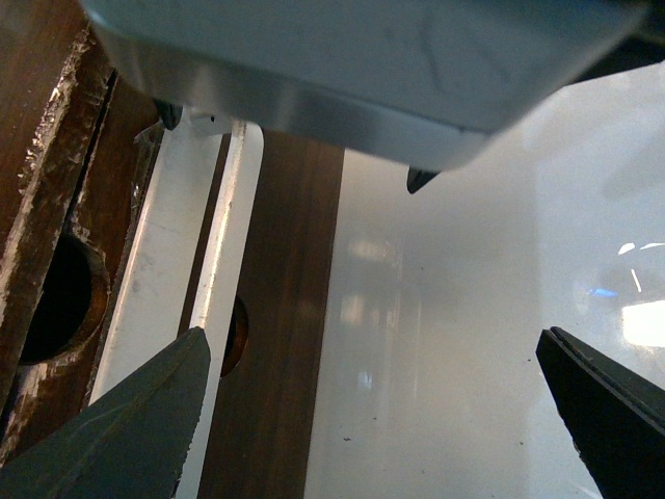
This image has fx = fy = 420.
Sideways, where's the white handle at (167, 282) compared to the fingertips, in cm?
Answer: left: 7.1 centimetres
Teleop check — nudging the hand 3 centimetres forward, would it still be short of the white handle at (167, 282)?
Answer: yes
